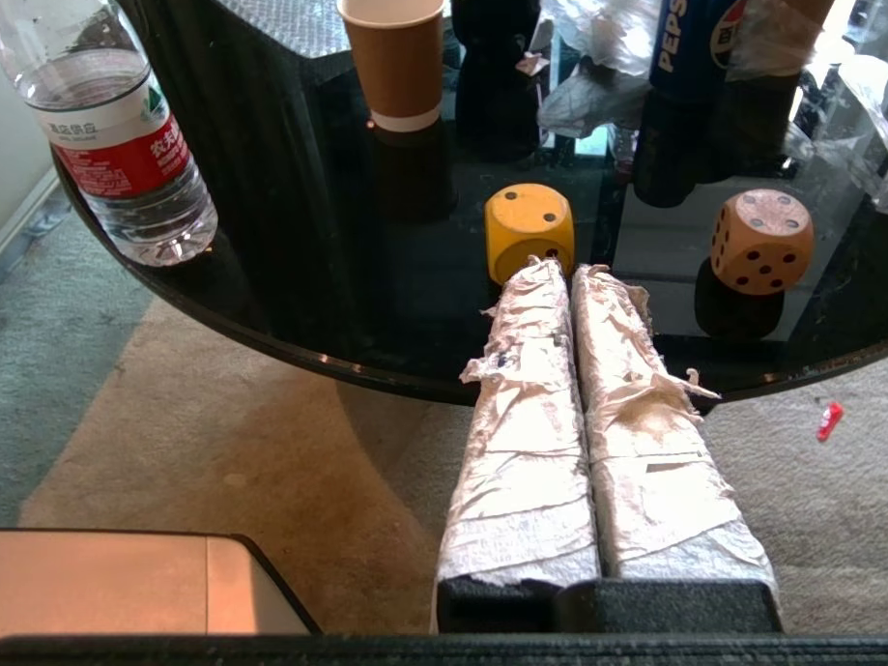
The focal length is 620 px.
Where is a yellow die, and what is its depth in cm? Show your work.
Pixel: (529, 228)
Edges: (485, 237), (574, 230)
Span in pixels = √((574 - 485)² + (237 - 230)²) = 89 px
Real span ≈ 5.4 cm
Depth = focal length · real span / span in pixels = 620 · 5.4 / 89 = 37.6 cm
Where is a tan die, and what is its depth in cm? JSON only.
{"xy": [760, 241], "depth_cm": 36.4}
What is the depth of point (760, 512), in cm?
74.3
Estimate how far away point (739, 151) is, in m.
0.503
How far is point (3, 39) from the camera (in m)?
0.300
